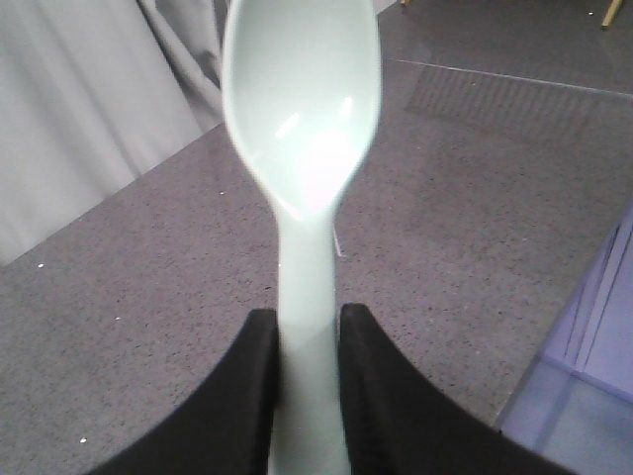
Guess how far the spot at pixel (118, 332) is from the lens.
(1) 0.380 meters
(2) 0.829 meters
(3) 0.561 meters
3
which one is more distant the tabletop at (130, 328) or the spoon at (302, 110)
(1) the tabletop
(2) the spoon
1
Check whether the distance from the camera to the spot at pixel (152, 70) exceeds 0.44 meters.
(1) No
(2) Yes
2
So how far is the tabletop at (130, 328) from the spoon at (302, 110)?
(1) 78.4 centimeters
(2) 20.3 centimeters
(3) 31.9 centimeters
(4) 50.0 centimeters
4
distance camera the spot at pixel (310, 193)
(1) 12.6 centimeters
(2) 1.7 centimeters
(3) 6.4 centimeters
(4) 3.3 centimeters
1
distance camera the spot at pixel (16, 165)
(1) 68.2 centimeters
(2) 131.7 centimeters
1
